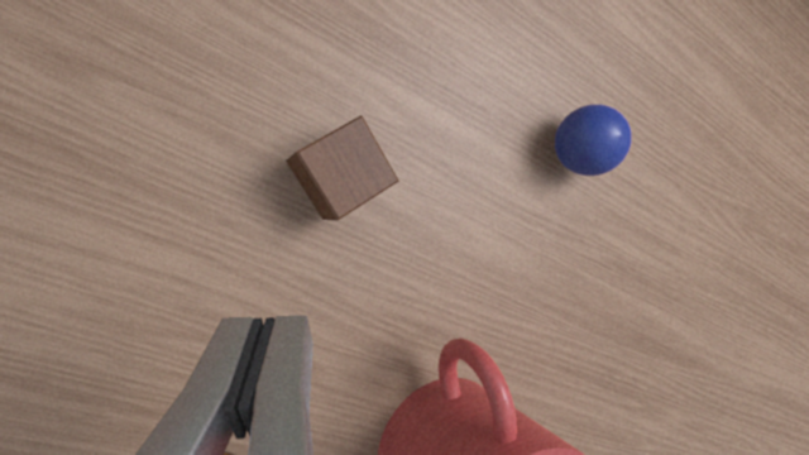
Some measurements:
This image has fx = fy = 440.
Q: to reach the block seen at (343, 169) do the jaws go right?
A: Yes.
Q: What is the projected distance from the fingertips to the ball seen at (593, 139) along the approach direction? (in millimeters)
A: 150 millimeters.
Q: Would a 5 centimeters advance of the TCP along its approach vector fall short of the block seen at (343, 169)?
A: Yes.
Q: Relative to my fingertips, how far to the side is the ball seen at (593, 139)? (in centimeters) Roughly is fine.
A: 14 centimeters to the right.
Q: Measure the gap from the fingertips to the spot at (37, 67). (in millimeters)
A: 164 millimeters.
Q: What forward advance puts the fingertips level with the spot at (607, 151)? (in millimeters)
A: 147 millimeters.
